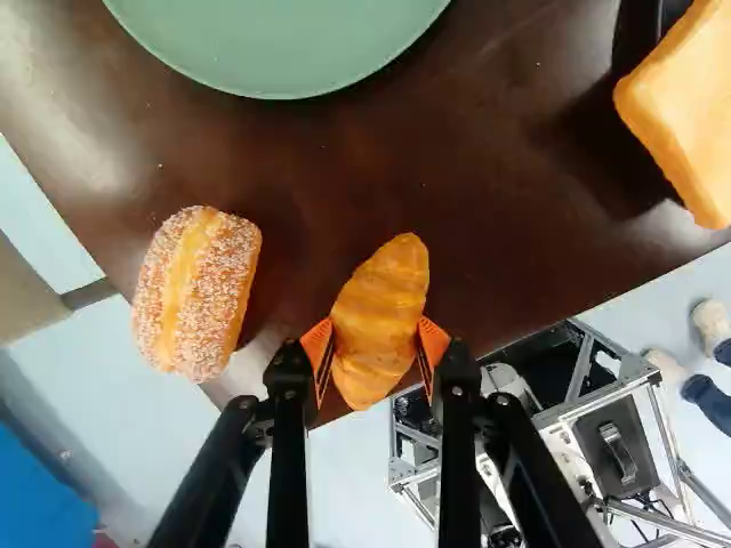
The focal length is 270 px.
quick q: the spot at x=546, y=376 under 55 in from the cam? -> Yes
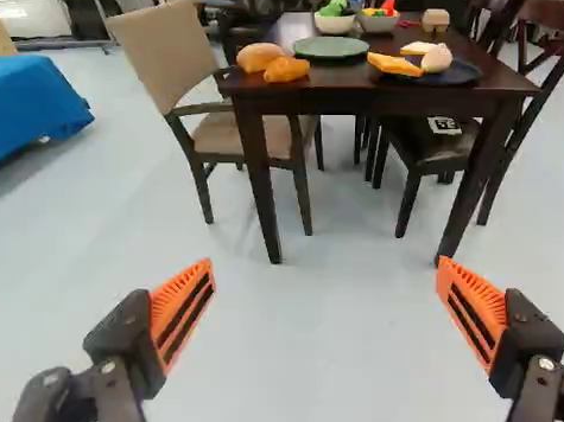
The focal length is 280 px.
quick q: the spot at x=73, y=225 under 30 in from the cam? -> No
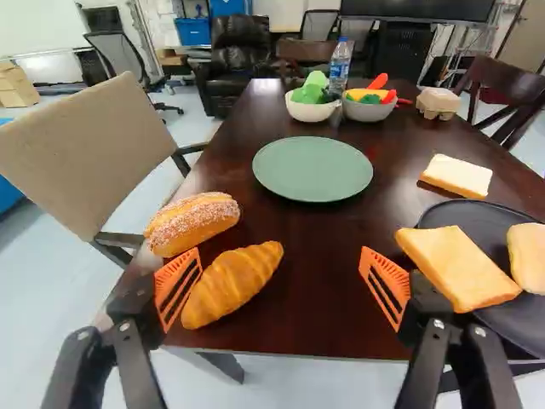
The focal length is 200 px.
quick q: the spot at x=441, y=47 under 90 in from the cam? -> No
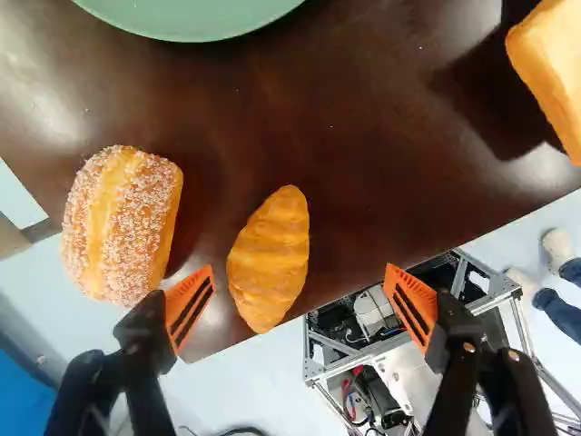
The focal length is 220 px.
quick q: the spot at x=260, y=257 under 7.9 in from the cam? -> Yes
